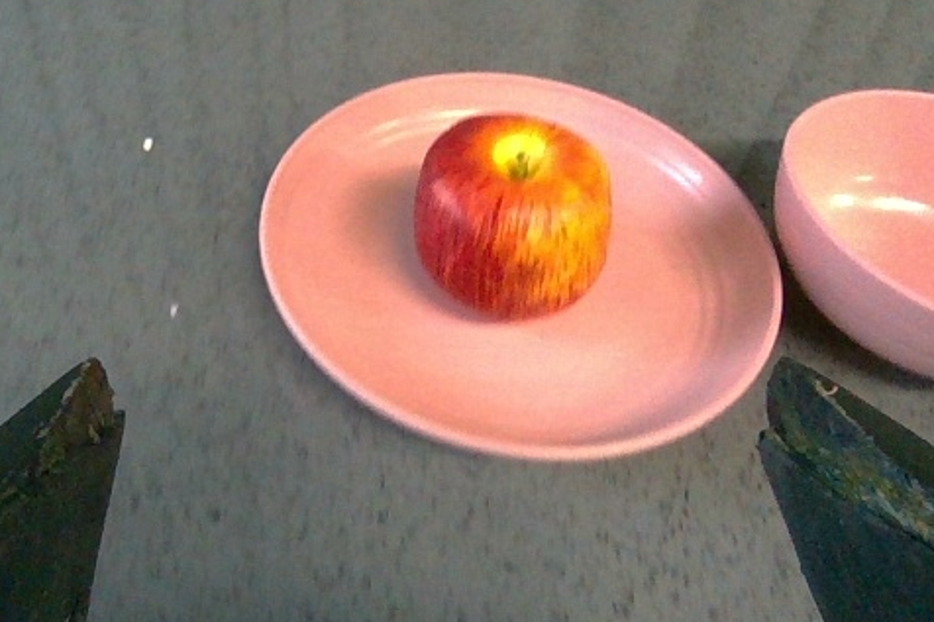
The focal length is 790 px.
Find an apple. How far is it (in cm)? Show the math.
Pixel: (515, 193)
Edges: (513, 114), (513, 318)
Apparent size = 318 - 114 = 204 px
Actual size: about 7.3 cm
Depth = focal length * actual size / apparent size = 790 * 7.3 / 204 = 28.3 cm
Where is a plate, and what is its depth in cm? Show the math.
Pixel: (615, 375)
Edges: (262, 221), (779, 312)
Apparent size = sqrt((779 - 262)^2 + (312 - 221)^2) = 525 px
Actual size: about 19.0 cm
Depth = focal length * actual size / apparent size = 790 * 19.0 / 525 = 28.6 cm
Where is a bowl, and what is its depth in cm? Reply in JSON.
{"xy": [880, 165], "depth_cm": 33.4}
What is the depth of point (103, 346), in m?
0.294
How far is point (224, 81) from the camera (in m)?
0.424
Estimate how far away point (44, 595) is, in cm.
8.2
